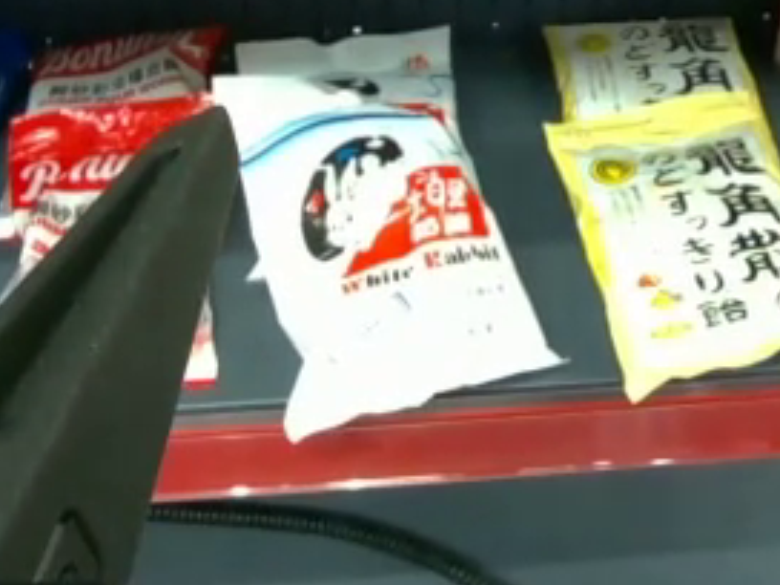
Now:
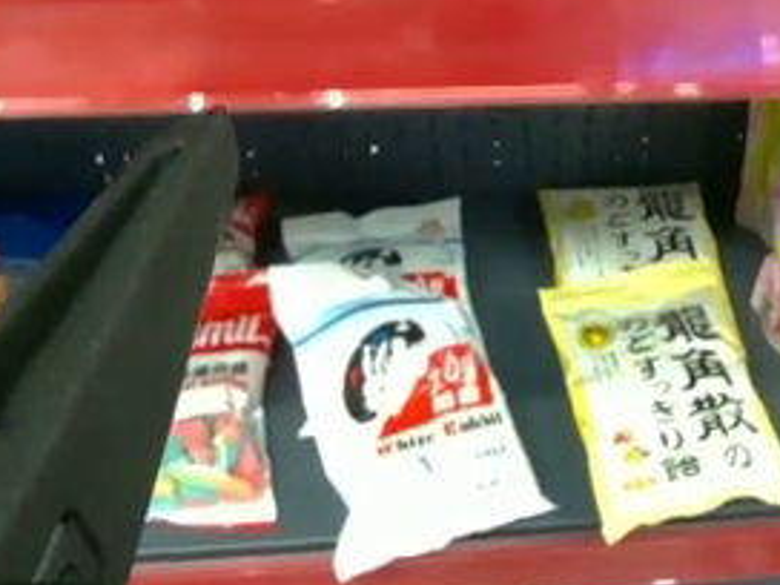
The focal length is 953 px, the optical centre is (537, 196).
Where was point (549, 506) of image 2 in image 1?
[556, 359]
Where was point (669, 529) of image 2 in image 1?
[707, 386]
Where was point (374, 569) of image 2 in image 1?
[334, 429]
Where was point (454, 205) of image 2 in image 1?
[443, 36]
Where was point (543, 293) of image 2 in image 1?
[549, 128]
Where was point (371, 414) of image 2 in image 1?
[335, 249]
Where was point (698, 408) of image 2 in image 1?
[741, 246]
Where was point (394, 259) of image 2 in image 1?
[370, 89]
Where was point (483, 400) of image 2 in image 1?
[475, 230]
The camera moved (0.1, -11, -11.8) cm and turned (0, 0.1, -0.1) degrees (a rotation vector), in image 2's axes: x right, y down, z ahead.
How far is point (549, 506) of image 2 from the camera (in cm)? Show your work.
Match in image 1: (556, 359)
Lens distortion: small
With the camera's turn undone = (556, 359) rotated by (0, -0.1, 0.1) degrees = (554, 359)
Shift in y = 359 − 506 = -147 px
Pixels from centre = 359 − 196 = 163 px
Depth = (focal length × move down − pixels from centre × move ahead) / shift = (953 × (-11) − 163 × (-11.8)) / (-147) = (-10483 − (-1923.4)) / (-147) = -8559.6 / (-147) = 58.2 cm
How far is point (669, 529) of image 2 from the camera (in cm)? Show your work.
Match in image 1: (707, 386)
Lens distortion: small
With the camera's turn undone = (707, 386) rotated by (0, -0.1, 0.1) degrees = (705, 386)
Shift in y = 386 − 529 = -143 px
Pixels from centre = 386 − 196 = 190 px
Depth = (focal length × move down − pixels from centre × move ahead) / shift = (953 × (-11) − 190 × (-11.8)) / (-143) = (-10483 − (-2242)) / (-143) = -8241 / (-143) = 57.6 cm
